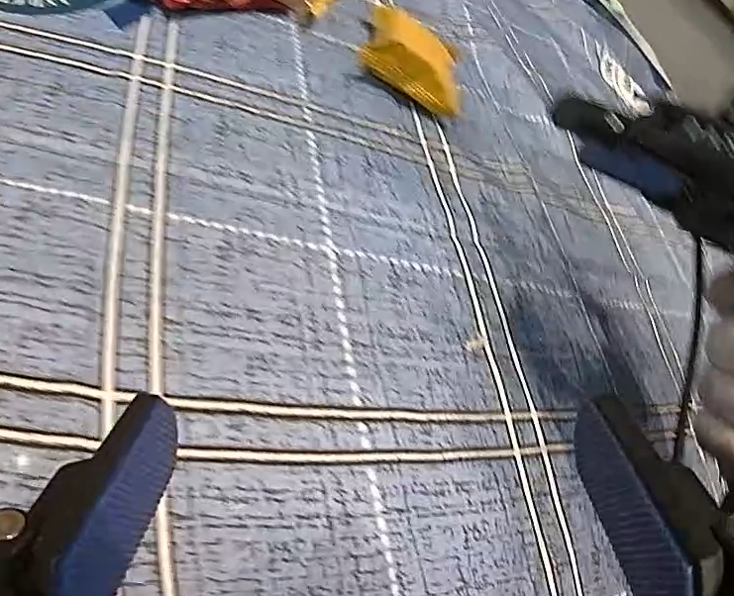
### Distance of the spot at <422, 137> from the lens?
roughly 32.2 cm

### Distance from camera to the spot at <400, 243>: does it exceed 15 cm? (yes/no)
yes

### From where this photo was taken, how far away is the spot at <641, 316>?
roughly 35.0 cm

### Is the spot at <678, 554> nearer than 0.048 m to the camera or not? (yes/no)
no

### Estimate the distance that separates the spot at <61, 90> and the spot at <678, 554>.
roughly 24.2 cm

